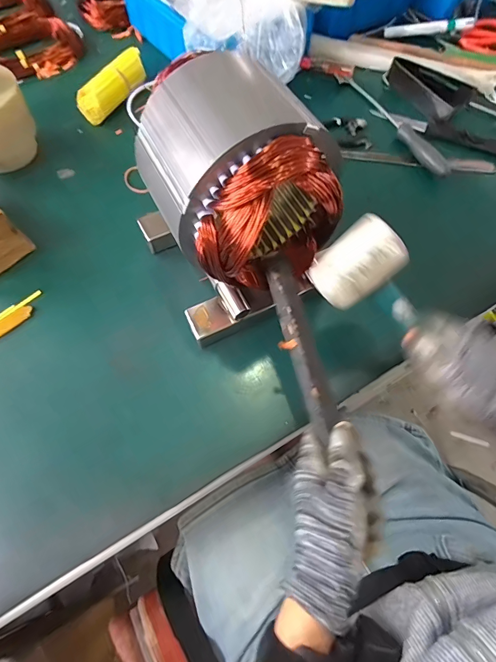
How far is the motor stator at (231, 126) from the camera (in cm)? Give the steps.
Edges: (158, 210), (309, 110)
Physical span: about 16.2 cm
Span in the image = sqrt((309 - 158)^2 + (210 - 110)^2) = 181 px
Focal length: about 370 px
Depth = focal length * physical span / span in the image = 370 * 16.2 / 181 = 33.1 cm
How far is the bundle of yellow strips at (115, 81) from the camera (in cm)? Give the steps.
Edges: (79, 112), (140, 52)
Physical span: about 12.7 cm
Span in the image = sqrt((140 - 79)^2 + (112 - 52)^2) = 86 px
Depth = focal length * physical span / span in the image = 370 * 12.7 / 86 = 54.6 cm
